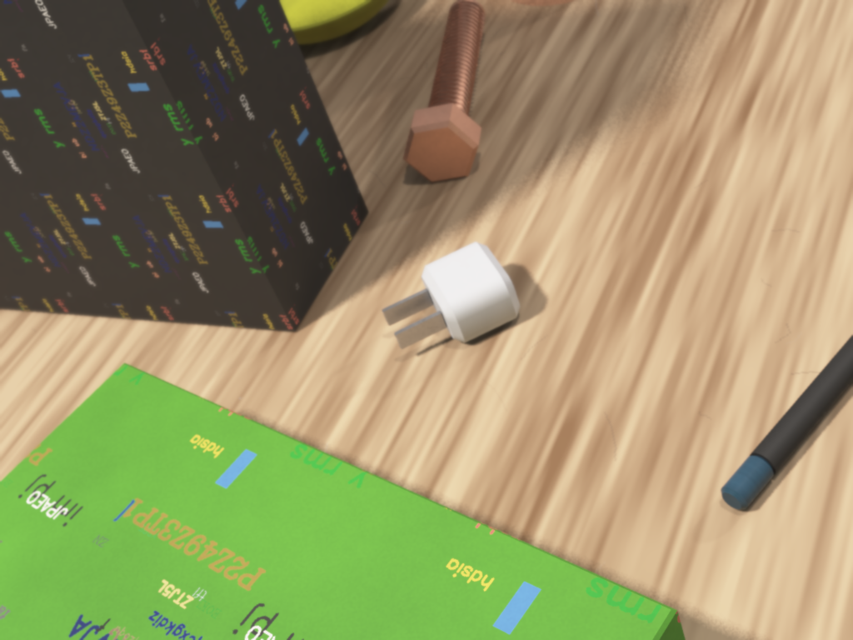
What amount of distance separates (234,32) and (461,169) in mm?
104

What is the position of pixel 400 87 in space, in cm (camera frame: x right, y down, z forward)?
(-1.1, -9.8, 47.5)

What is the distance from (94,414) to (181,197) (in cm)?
7.4

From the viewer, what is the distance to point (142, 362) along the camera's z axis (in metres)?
0.39

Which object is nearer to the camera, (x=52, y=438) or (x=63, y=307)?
(x=52, y=438)

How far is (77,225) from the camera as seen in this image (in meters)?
0.38

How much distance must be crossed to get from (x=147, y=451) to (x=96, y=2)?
120 mm

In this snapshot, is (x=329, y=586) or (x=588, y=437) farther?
(x=588, y=437)

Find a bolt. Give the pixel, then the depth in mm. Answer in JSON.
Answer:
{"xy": [446, 114], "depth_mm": 400}

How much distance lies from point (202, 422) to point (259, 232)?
3.14 inches

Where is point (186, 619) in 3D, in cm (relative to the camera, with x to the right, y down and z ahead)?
(-5.4, 6.7, 25.2)

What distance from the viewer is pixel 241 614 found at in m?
0.25

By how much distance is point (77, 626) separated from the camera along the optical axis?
10.22 inches

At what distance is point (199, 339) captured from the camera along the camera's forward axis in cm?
39.0

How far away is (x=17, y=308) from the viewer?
0.44m

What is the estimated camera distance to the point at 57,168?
36.1 centimetres

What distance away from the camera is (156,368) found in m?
0.39

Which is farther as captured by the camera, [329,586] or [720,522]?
[720,522]
